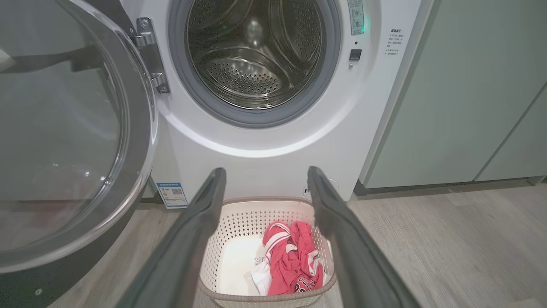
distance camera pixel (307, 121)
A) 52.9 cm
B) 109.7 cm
A

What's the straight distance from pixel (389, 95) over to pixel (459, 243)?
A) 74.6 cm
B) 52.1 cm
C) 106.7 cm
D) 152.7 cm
B

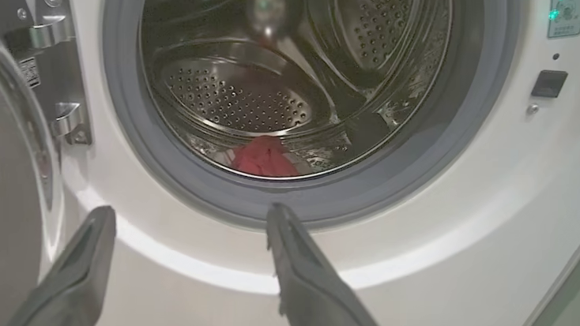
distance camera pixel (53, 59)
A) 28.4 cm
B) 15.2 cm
A

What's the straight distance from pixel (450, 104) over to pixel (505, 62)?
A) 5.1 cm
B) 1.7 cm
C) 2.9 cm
A

